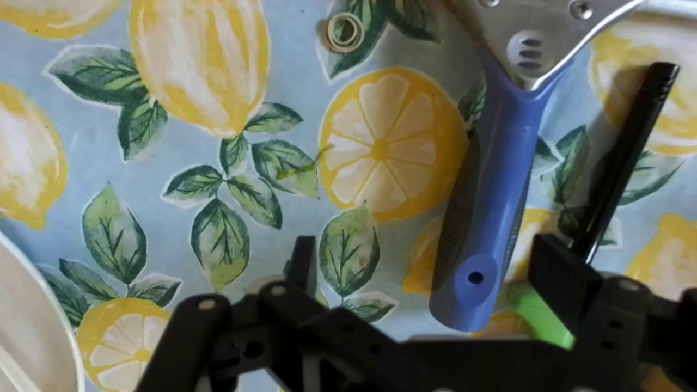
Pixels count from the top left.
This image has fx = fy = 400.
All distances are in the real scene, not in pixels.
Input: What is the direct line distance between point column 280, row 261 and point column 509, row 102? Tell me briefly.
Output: Best guess: 0.14 metres.
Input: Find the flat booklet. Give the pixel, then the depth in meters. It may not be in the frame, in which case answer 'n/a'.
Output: n/a
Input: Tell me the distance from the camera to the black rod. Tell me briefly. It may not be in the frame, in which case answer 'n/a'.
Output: 0.19 metres or so.
